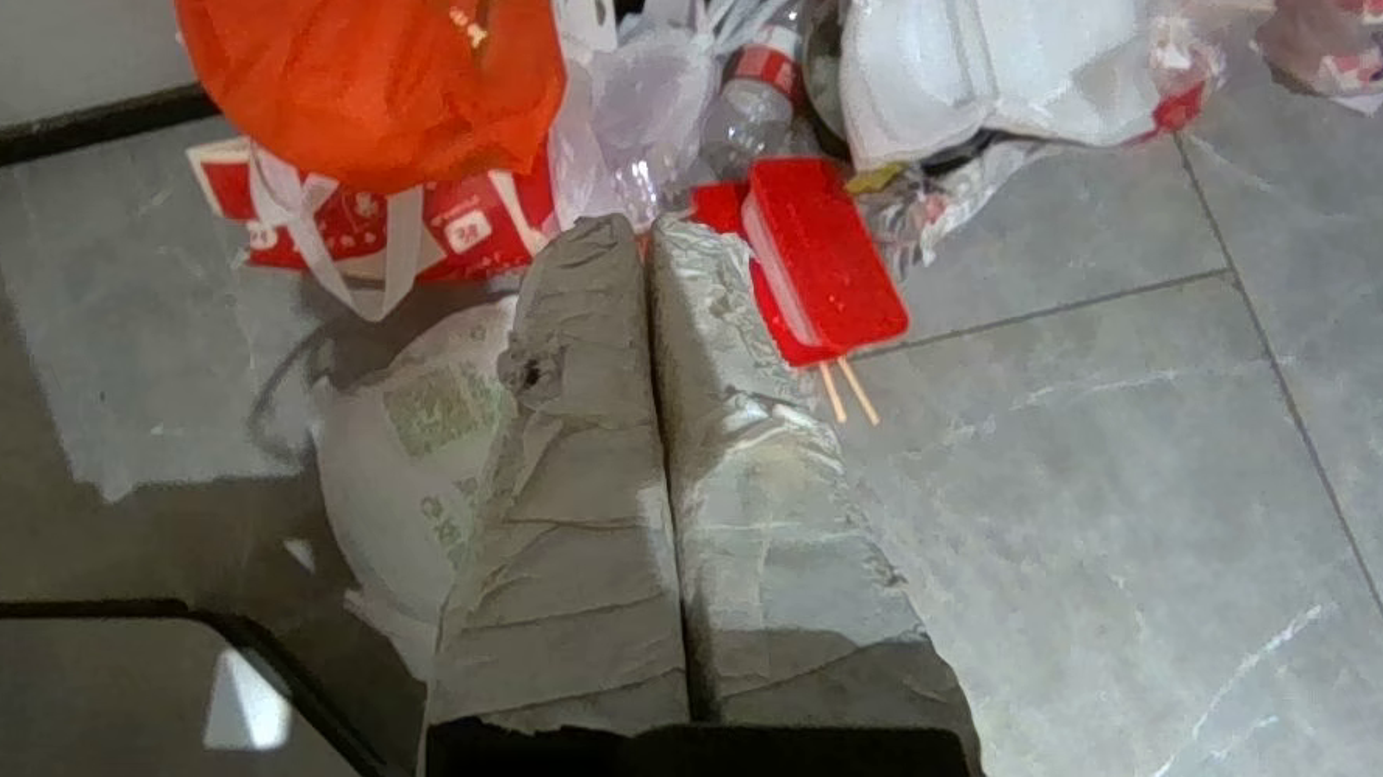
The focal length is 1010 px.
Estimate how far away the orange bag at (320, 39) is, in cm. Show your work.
Real size ~ 23.1 cm
Edges: (192, 60), (549, 3)
Size in pixels = sqrt((549 - 192)**2 + (60 - 3)**2) = 362 px
Depth = focal length * real size / size in pixels = 1010 * 23.1 / 362 = 64.5 cm
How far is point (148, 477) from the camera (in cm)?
84.2
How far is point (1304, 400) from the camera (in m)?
0.817
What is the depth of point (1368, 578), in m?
0.779
